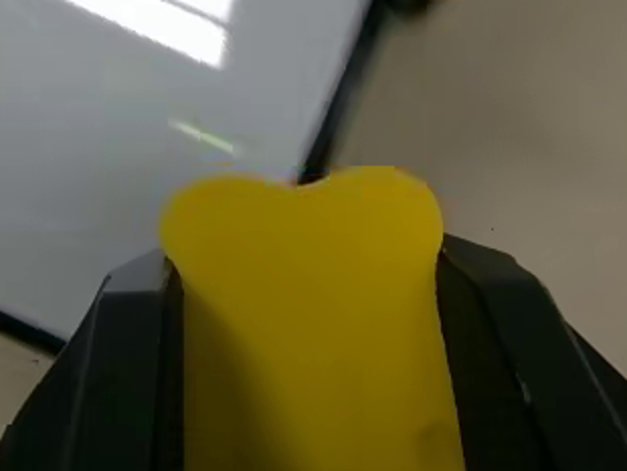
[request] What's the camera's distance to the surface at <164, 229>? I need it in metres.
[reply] It's roughly 0.093 metres from the lens.
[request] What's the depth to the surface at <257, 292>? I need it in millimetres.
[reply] Roughly 90 millimetres from the viewpoint.
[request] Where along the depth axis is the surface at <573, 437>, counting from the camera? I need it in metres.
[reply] Somewhere near 0.067 metres.
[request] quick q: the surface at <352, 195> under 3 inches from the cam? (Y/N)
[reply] N.
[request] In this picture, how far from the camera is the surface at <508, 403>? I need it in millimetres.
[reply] Somewhere near 72 millimetres.
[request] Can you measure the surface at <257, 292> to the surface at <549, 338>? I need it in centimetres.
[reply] Roughly 3.1 centimetres in a straight line.
